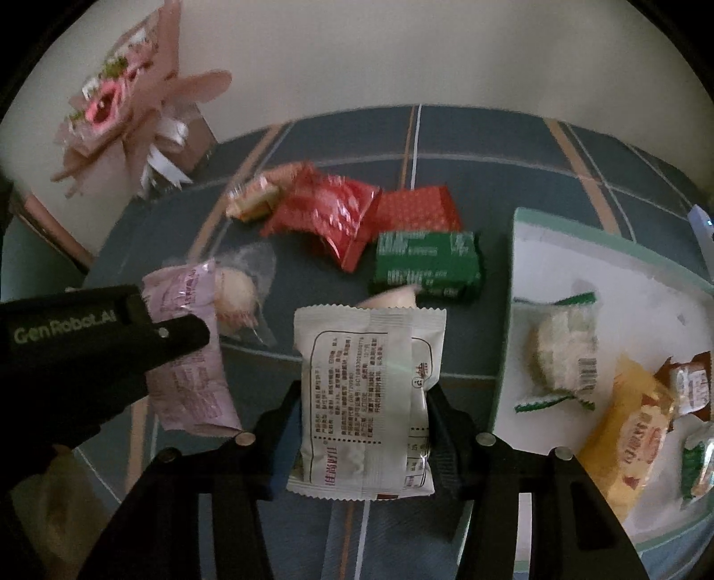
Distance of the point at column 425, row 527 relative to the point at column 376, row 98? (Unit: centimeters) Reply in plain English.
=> The 3D distance between the point at column 376, row 98 and the point at column 425, row 527 comes to 48.4 cm.
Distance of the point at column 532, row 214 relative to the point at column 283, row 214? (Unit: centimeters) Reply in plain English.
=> The 3D distance between the point at column 283, row 214 and the point at column 532, row 214 comes to 18.5 cm.
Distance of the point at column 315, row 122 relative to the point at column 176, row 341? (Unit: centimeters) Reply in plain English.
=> The 3D distance between the point at column 176, row 341 and the point at column 315, row 122 comes to 38.4 cm.
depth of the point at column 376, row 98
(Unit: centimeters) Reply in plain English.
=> Judging by eye, the point at column 376, row 98 is 31.5 cm from the camera.
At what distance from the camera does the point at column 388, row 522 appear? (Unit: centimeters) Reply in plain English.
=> The point at column 388, row 522 has a depth from the camera of 12.5 cm.
